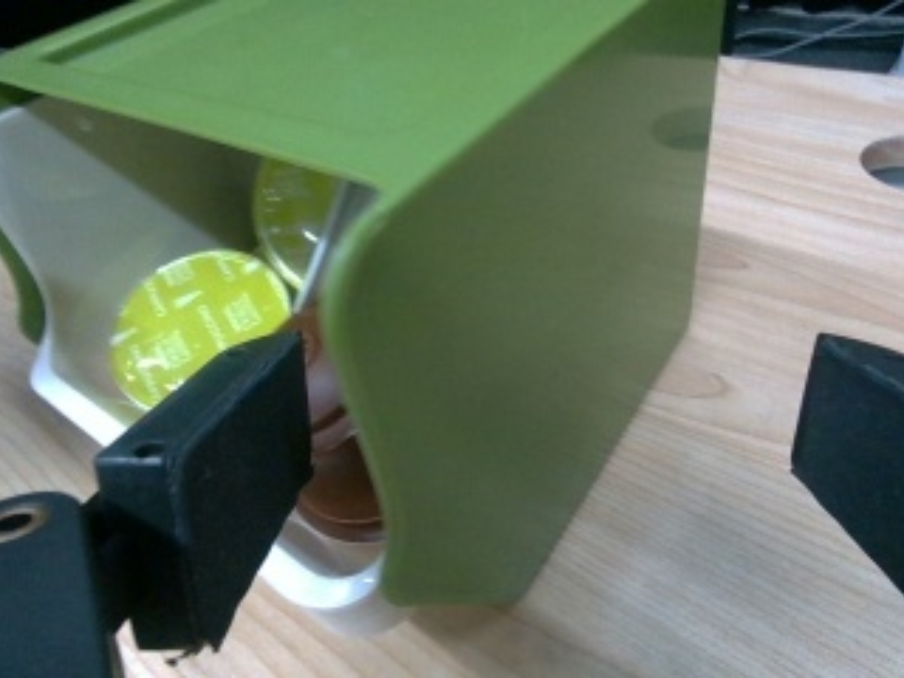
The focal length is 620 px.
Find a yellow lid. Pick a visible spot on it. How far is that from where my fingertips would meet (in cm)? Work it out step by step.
Where the fingertips would meet: at (539, 374), depth ≈ 11.2 cm
Yellow lid: at (210, 303), depth ≈ 17.9 cm
Forward = object depth - fingertip depth = 17.9 - 11.2 = 6.7 cm
Right of the fingertips ≈ -9.1 cm
Down from the fingertips ≈ -1.7 cm
Total distance = √(forward² + right² + down²) = √(6.7² + (-9.1)² + (-1.7)²) = 11.4 cm
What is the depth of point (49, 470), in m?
0.225
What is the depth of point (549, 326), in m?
0.123
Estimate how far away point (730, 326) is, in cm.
22.4
